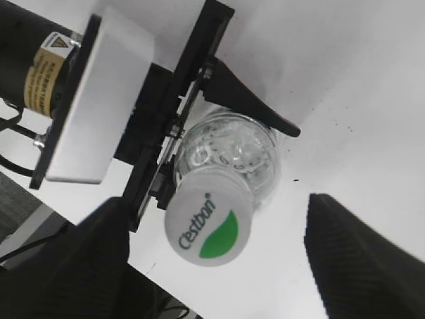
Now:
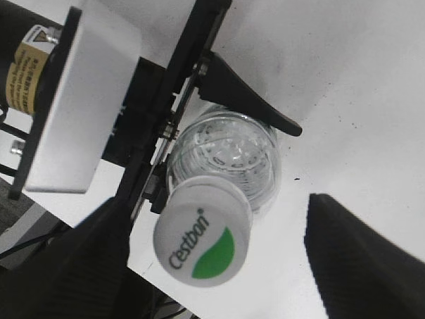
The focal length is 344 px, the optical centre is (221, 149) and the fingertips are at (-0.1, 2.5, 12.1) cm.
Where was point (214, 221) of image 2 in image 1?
[220, 204]
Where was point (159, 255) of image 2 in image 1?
[169, 237]
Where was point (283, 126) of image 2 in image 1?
[283, 127]
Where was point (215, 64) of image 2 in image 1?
[219, 68]
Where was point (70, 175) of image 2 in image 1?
[87, 166]
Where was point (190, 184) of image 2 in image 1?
[197, 172]
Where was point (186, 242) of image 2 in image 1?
[195, 224]
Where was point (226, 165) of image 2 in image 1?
[229, 164]
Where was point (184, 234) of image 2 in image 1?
[192, 216]
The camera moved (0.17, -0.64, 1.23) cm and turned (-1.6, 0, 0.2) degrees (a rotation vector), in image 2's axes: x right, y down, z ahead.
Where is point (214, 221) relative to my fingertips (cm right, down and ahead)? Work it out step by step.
Same point in image 1: (220, 204)
Lens distortion: small
With the camera's turn undone = (220, 204) rotated by (1.6, 0, -0.2) degrees = (220, 194)
Parallax in y = 194 - 221 = -27 px
Pixels from centre = 194 - 149 = 45 px
Depth = (focal length * move down - pixels from centre * move ahead) / parallax = (344 * (-0.64) - 45 * 1.23) / (-27) = (-220.16 - 55.35) / (-27) = -275.51 / (-27) = 10.2 cm
Right of the camera = (x - centre x) * depth / focal length = (214 - 221) * 10.2 / 344 = -0.2 cm
Down from the camera = (y - centre y) * depth / focal length = (221 - 149) * 10.2 / 344 = 2.1 cm
From the fingertips = (right, down, depth) - fingertips = (-0.2, 2.1, 10.2) - (-0.1, 2.5, 12.1) = (-0.1, -0.4, -1.9) cm
Between the fingers? maybe
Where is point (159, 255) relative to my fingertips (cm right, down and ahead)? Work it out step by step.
Same point in image 1: (169, 237)
Lens distortion: small
With the camera's turn undone = (169, 237) rotated by (1.6, 0, -0.2) degrees = (170, 227)
Parallax in y = 227 - 255 = -28 px
Pixels from centre = 227 - 149 = 78 px
Depth = (focal length * move down - pixels from centre * move ahead) / parallax = (344 * (-0.64) - 78 * 1.23) / (-28) = (-220.16 - 95.94) / (-28) = -316.1 / (-28) = 11.3 cm
Right of the camera = (x - centre x) * depth / focal length = (159 - 221) * 11.3 / 344 = -2.0 cm
Down from the camera = (y - centre y) * depth / focal length = (255 - 149) * 11.3 / 344 = 3.5 cm
From the fingertips = (right, down, depth) - fingertips = (-2.0, 3.5, 11.3) - (-0.1, 2.5, 12.1) = (-1.9, 1.0, -0.8) cm
Between the fingers? yes
